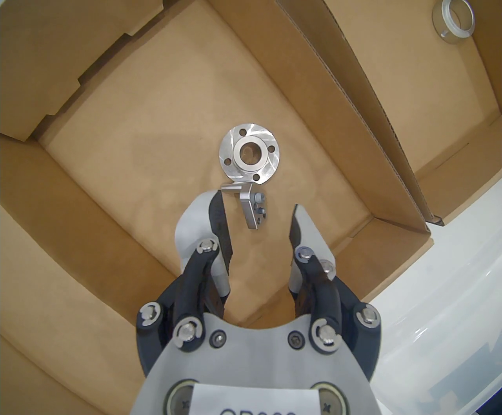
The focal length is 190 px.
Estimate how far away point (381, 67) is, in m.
0.170
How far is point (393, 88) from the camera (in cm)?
17.5
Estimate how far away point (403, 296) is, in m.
0.227
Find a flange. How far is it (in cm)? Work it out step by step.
Position in the image: (248, 149)
Edges: (219, 150), (279, 155)
Span in the image = √((279 − 219)² + (155 − 150)²) = 60 px
Actual span ≈ 5.4 cm
Depth = focal length × actual span ÷ span in the image = 190 × 5.4 ÷ 60 = 17.1 cm
